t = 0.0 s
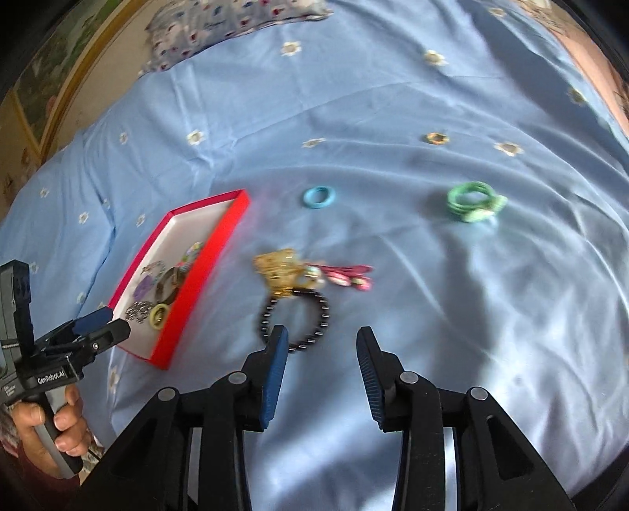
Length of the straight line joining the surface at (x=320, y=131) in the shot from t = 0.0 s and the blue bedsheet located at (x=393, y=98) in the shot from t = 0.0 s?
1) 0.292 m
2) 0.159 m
2

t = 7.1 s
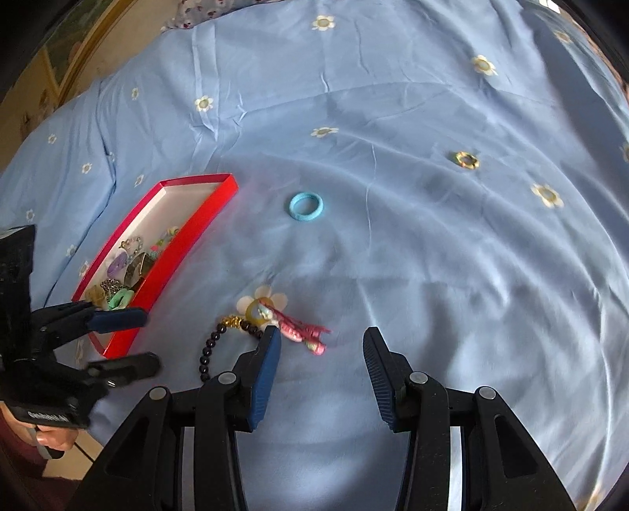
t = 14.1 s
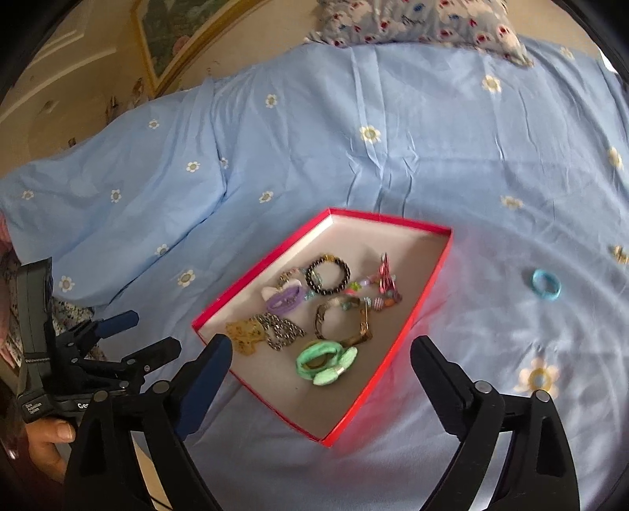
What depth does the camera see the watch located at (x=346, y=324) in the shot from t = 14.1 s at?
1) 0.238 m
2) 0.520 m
1

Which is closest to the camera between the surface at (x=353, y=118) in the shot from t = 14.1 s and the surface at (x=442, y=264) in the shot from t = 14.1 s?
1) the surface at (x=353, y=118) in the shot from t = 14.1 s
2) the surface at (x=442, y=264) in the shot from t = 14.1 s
2

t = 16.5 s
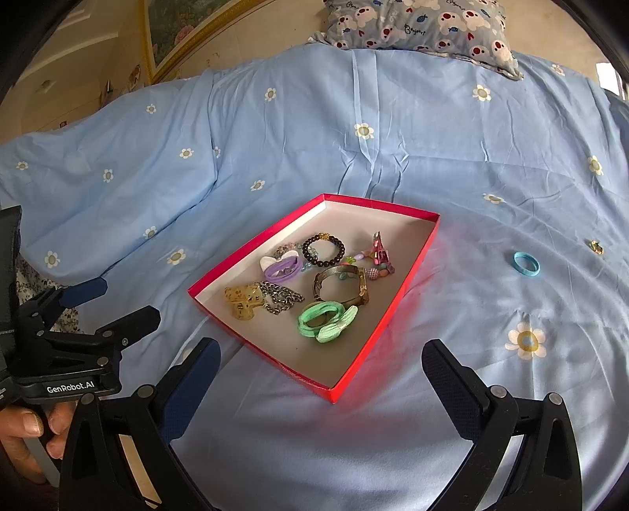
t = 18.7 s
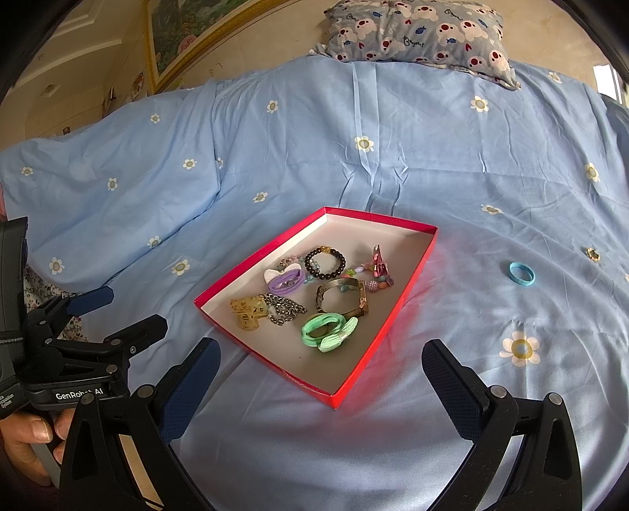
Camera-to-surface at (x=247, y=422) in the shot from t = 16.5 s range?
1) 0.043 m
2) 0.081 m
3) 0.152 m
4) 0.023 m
3

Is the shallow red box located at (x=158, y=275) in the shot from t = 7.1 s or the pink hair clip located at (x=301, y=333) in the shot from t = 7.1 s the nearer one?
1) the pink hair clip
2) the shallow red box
1

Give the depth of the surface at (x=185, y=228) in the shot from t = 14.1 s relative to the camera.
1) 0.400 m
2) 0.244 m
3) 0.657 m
3

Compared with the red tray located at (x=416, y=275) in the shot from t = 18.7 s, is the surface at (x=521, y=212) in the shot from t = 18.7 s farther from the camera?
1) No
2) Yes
2

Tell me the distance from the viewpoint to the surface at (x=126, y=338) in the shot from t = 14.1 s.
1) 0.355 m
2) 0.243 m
1

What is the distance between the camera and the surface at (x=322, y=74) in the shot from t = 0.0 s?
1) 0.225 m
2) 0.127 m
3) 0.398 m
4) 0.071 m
3

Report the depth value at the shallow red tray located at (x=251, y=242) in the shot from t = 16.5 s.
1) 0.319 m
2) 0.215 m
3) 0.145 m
1

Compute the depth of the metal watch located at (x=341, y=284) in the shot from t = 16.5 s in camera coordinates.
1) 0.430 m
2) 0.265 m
2

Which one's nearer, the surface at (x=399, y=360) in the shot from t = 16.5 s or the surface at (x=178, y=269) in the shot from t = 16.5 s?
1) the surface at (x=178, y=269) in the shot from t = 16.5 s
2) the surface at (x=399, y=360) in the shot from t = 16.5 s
2

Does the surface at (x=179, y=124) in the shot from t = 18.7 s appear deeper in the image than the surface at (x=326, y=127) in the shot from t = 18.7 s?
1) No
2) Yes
2

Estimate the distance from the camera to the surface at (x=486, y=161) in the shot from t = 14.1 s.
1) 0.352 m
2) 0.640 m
1

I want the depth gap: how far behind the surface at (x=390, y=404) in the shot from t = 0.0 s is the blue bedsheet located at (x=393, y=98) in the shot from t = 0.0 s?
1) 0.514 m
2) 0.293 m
2

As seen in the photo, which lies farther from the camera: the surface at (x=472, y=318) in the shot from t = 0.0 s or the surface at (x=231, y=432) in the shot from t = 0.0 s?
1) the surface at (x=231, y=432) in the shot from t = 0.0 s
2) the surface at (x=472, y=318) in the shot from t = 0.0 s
2

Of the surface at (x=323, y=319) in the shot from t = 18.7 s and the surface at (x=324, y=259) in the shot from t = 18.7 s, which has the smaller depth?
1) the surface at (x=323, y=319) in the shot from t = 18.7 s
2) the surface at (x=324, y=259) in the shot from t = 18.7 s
1

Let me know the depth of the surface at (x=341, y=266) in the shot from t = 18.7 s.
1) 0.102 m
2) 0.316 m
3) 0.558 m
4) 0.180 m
2

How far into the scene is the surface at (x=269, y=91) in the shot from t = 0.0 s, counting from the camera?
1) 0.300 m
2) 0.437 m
2

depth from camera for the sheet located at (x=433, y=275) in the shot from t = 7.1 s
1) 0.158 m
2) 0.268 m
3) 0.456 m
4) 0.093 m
1

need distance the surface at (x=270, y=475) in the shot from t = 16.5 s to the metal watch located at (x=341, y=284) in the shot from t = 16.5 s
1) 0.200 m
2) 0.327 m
1

